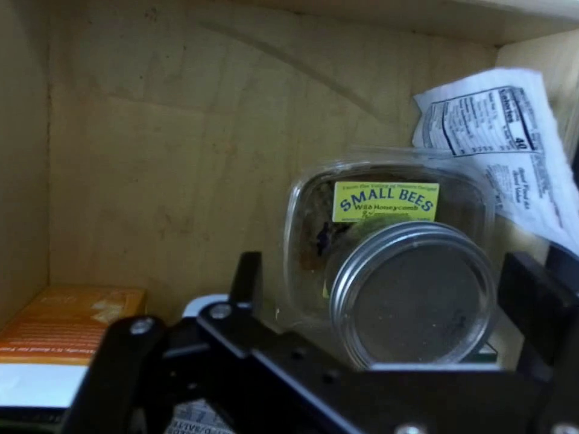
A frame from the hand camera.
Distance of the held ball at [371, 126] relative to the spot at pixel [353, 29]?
This photo doesn't show any held ball.
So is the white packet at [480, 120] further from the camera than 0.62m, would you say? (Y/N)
N
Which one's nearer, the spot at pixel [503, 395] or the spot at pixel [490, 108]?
the spot at pixel [503, 395]
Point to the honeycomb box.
[389, 169]
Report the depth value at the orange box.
roughly 0.277m
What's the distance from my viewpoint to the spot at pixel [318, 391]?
roughly 0.080m
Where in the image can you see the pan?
I can't see the pan here.
